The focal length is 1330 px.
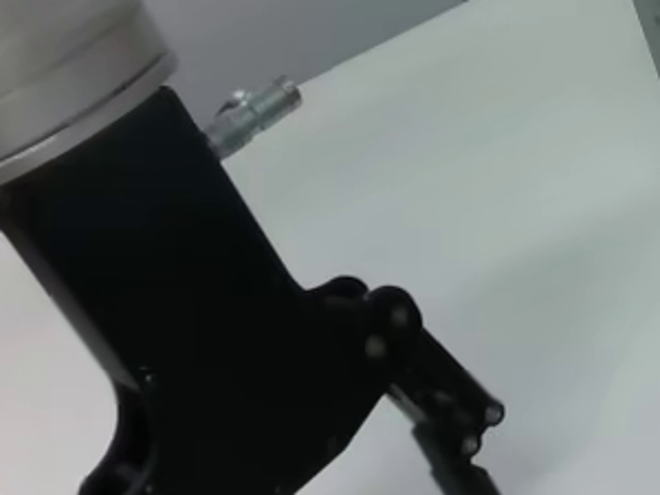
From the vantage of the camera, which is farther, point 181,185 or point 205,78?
point 205,78

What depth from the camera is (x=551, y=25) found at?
0.638 m

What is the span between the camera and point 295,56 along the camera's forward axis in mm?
837

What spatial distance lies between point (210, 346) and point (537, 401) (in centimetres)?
17.4

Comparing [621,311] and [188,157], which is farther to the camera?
[621,311]

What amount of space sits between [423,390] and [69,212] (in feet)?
0.338

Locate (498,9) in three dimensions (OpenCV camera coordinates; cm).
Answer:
(8.6, -12.3, 67.9)

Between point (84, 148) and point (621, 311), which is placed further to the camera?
point (621, 311)

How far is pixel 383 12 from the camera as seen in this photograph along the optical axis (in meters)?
0.837

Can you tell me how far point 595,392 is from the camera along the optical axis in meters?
0.411

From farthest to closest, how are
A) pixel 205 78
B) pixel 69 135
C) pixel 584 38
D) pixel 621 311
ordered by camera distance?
pixel 205 78 → pixel 584 38 → pixel 621 311 → pixel 69 135

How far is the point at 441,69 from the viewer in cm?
64.8

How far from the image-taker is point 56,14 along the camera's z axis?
237mm

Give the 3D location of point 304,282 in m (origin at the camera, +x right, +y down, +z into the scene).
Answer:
(-0.010, 0.014, 0.537)

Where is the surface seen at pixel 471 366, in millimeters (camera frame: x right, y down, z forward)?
(48, 40, 448)

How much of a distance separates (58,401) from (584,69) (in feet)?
0.864

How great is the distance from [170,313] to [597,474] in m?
0.166

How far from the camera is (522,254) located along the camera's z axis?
0.490 metres

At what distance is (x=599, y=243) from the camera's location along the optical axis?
1.558ft

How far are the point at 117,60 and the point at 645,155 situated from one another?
30.6 centimetres

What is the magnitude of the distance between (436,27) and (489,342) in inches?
10.97

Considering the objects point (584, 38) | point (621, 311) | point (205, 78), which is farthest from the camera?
point (205, 78)

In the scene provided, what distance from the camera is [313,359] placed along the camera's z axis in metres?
0.287
